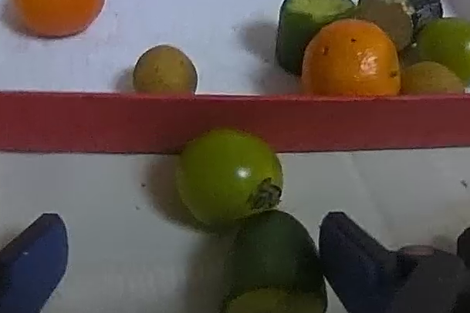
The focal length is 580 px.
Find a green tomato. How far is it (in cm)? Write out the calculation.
Position in the image: (228, 180)
Edges: (179, 197), (276, 154)
Span in the image = √((276 − 179)² + (197 − 154)²) = 106 px
Physical span ≈ 3.4 cm
Distance = focal length × physical span / span in the image = 580 × 3.4 / 106 = 18.6 cm
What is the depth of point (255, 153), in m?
0.178
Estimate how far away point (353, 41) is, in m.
0.210
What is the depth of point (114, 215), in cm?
19.3
